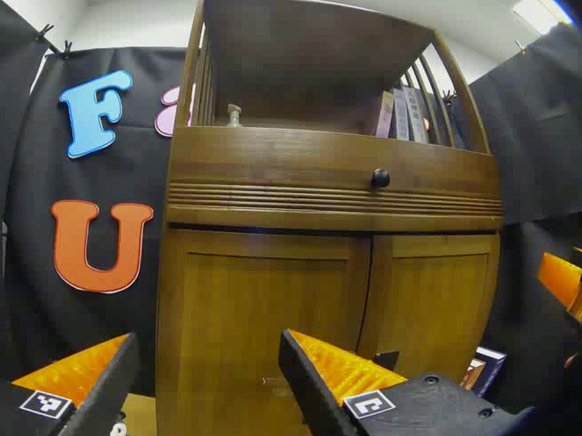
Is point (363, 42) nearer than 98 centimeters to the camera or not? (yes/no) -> yes
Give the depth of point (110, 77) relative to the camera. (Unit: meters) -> about 0.700 meters
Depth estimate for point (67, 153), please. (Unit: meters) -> about 0.628 meters
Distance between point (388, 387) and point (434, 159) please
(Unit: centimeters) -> about 42.1 centimeters
